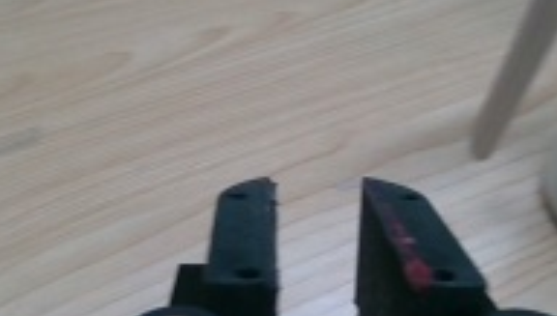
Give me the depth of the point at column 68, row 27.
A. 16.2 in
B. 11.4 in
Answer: B
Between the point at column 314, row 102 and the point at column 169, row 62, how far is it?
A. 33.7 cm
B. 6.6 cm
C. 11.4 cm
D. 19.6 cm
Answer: B
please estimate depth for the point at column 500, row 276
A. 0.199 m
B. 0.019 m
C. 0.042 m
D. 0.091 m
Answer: A
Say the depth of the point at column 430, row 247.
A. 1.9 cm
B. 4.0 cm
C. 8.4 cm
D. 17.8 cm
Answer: C
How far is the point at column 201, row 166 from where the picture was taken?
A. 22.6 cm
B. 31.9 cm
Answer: A
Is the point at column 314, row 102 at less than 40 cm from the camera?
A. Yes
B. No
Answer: A
